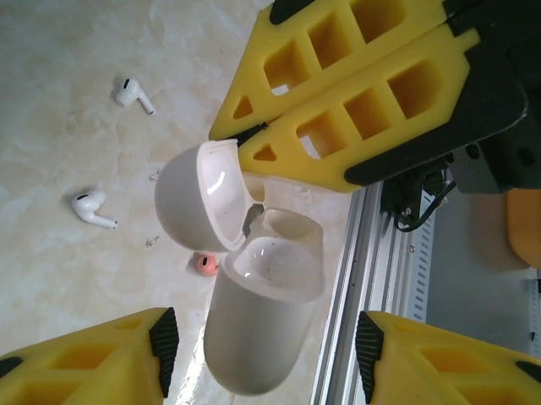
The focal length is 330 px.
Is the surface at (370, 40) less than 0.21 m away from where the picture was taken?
yes
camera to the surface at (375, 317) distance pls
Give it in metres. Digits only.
0.084
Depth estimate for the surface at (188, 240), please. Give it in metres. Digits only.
0.061
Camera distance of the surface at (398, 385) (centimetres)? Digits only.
6.8
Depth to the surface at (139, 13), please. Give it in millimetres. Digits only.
286
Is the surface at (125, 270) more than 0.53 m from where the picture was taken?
no
